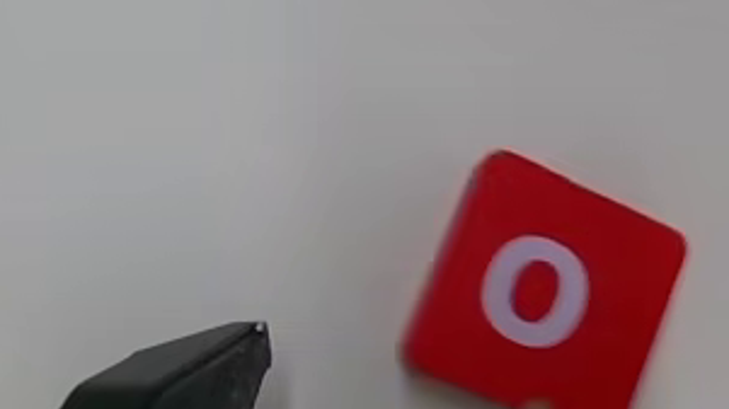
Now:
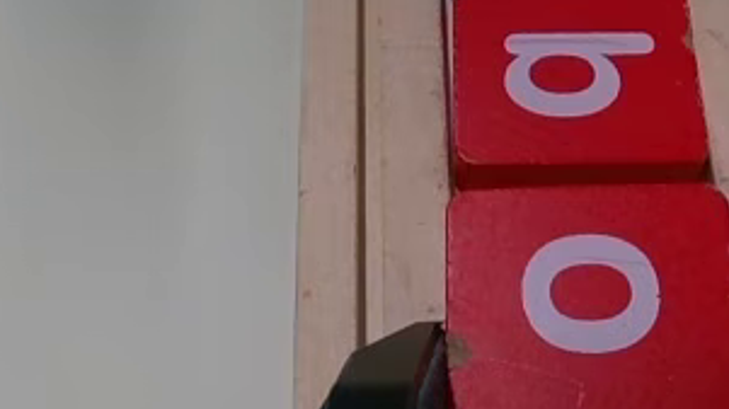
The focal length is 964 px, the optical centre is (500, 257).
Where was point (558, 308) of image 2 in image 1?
moved
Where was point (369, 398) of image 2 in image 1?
on the gripper
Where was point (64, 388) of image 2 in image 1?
out of view
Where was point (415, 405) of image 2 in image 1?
on the gripper
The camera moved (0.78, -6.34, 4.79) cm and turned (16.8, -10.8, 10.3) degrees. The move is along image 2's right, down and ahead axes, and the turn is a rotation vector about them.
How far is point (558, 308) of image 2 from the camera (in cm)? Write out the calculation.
Same point in image 1: it moved, so can't triangulate
Estimated depth ~ 9.6 cm
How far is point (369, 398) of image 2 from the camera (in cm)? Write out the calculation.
Same point in image 1: it moves with the camera, so can't triangulate
Estimated depth ~ 8.0 cm
